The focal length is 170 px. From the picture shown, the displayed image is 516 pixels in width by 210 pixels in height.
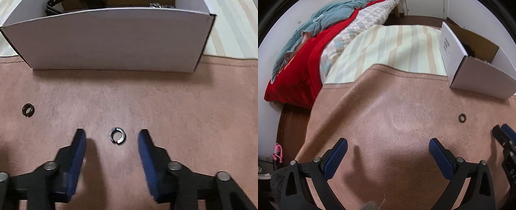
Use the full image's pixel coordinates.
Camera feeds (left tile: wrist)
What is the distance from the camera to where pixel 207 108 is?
0.454 ft

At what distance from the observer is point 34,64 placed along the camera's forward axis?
15.8 centimetres

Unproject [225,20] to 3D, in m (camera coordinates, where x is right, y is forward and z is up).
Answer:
(0.140, 0.186, 0.114)

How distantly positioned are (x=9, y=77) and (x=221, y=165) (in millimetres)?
241

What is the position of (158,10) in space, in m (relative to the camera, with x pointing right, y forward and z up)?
(0.020, 0.094, 0.060)

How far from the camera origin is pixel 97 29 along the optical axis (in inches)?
4.43

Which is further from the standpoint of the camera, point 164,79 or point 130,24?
point 164,79

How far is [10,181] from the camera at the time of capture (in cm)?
6.2

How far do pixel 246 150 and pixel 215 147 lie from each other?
0.034m

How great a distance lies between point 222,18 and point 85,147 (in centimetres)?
23.3

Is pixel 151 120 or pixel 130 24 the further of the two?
pixel 151 120

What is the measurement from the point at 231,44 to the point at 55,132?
0.216 meters

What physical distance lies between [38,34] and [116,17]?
69 millimetres

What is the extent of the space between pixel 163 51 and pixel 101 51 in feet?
0.172

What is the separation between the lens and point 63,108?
14.5cm

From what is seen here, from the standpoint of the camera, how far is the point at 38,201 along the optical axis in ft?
0.172

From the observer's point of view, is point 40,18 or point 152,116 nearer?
point 40,18

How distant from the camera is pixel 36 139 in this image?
0.133 meters

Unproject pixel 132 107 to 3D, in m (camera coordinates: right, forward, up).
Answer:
(0.003, 0.143, -0.002)

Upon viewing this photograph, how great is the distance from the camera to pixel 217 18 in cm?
18.7

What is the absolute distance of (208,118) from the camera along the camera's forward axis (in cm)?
13.5
